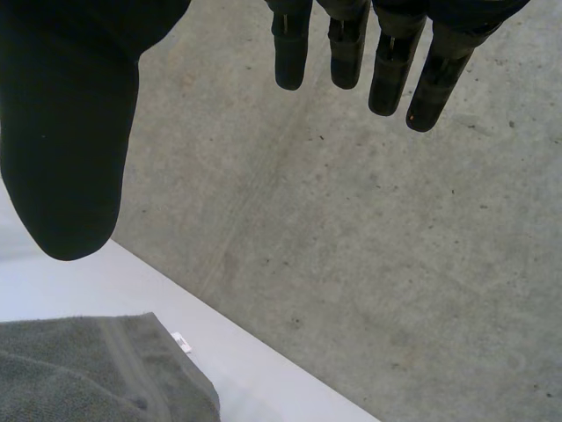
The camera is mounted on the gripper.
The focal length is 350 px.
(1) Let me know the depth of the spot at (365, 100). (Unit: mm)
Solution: 668 millimeters
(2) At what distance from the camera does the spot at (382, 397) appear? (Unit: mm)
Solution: 663 millimeters
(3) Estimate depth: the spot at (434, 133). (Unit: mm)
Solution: 638 millimeters
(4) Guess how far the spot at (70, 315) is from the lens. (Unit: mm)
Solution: 518 millimeters
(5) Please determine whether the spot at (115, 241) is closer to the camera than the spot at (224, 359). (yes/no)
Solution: No
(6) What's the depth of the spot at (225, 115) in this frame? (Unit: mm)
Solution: 739 millimeters
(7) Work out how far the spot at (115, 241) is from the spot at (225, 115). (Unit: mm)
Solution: 392 millimeters
